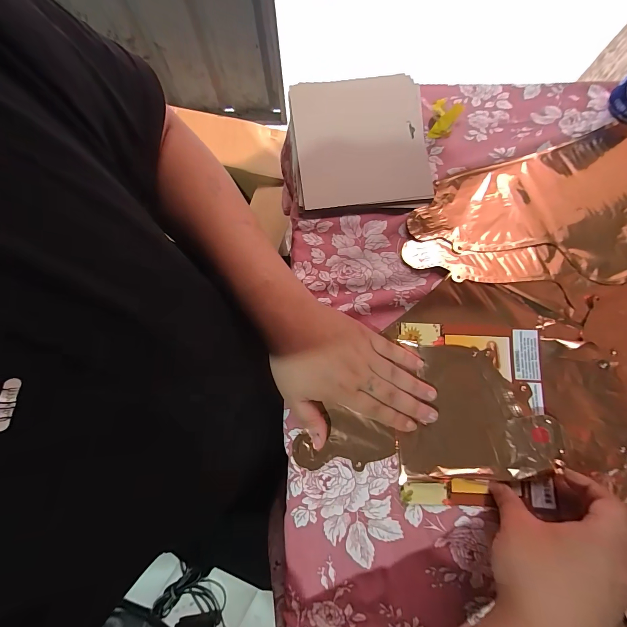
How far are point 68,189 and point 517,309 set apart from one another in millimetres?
433

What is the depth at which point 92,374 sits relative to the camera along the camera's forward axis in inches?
7.89

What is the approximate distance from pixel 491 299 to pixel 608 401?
0.16m

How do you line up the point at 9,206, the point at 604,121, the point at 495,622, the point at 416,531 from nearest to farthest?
1. the point at 9,206
2. the point at 495,622
3. the point at 416,531
4. the point at 604,121

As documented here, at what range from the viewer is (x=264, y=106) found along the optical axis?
1.33m

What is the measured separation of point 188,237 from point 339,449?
0.27 m

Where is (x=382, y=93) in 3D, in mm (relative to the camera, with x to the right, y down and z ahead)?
(99, -317, 445)

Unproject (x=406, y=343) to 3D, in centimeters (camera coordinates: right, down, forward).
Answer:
(10.9, 3.5, 36.2)

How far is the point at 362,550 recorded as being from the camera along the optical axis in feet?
1.04

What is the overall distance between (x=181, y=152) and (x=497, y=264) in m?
0.38

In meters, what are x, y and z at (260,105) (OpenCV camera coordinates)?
(-0.229, -0.891, 1.323)

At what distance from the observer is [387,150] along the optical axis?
0.43m

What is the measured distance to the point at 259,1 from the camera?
100.1 centimetres

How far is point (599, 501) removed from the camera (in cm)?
26.6

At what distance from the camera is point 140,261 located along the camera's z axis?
229 mm

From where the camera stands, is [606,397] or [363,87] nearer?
[606,397]

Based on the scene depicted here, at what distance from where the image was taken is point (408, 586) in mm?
310

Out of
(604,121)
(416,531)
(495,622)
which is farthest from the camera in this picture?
(604,121)

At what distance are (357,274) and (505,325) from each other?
18.3cm

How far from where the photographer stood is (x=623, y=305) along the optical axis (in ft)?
1.18

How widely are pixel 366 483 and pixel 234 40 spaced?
143.7cm

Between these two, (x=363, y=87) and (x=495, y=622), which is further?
(x=363, y=87)
